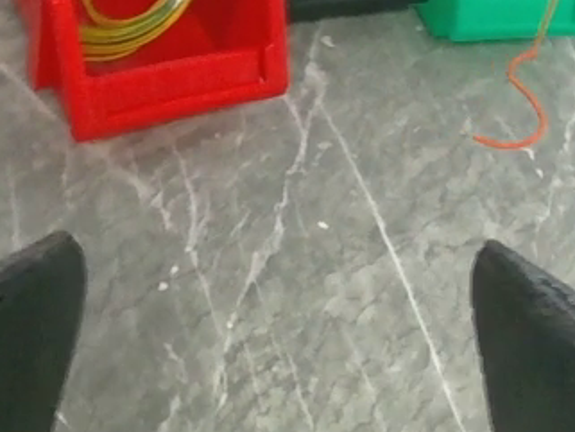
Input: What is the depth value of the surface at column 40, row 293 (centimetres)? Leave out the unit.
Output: 12.9
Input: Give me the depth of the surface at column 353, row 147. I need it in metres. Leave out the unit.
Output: 0.447
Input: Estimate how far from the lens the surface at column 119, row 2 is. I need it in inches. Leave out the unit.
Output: 17.7
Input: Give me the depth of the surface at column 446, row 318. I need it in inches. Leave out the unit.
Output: 15.8
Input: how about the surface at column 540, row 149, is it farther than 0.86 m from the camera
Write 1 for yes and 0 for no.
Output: 0
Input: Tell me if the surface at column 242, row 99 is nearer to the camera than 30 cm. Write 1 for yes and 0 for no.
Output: 0
